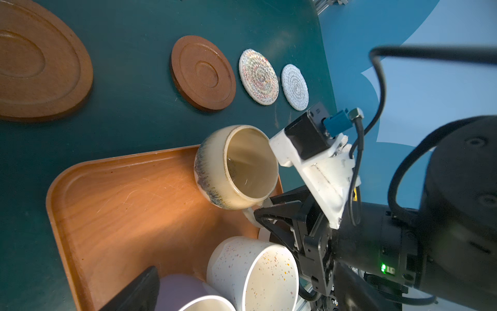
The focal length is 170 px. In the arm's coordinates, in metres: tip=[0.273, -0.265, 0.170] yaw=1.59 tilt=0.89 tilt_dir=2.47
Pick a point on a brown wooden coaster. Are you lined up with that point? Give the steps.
Brown wooden coaster: pixel (202, 75)
Going straight down, the gripper lands at: (164, 233)
Error right in the image ≈ 0.038 m
Error up in the image ≈ 0.215 m
Image right, in the arm's axes = (cos(yaw), sin(yaw)) = (cos(1.59), sin(1.59)) = (-0.019, 1.000)
Image up, in the arm's axes = (-sin(yaw), cos(yaw)) = (-1.000, -0.019)
Move = error right · image right + error up · image up = 0.038 · (-0.019, 1.000) + 0.215 · (-1.000, -0.019) = (-0.216, 0.034) m
Goal = tip + move = (0.273, -0.265) + (-0.216, 0.034) = (0.057, -0.231) m
Distance to move = √((-0.216)² + 0.034²) = 0.219 m
Lined up (within 0.02 m)? 0.219 ≥ 0.02, so no
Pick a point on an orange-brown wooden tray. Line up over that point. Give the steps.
Orange-brown wooden tray: pixel (132, 215)
Going straight down, the gripper lands at: (164, 233)
Error right in the image ≈ -0.036 m
Error up in the image ≈ 0.022 m
Image right, in the arm's axes = (cos(yaw), sin(yaw)) = (cos(1.59), sin(1.59)) = (-0.019, 1.000)
Image up, in the arm's axes = (-sin(yaw), cos(yaw)) = (-1.000, -0.019)
Move = error right · image right + error up · image up = -0.036 · (-0.019, 1.000) + 0.022 · (-1.000, -0.019) = (-0.021, -0.036) m
Goal = tip + move = (0.273, -0.265) + (-0.021, -0.036) = (0.252, -0.301) m
Distance to move = √((-0.021)² + (-0.036)²) = 0.042 m
Lined up already (within 0.02 m)? 0.042 ≥ 0.02, so no
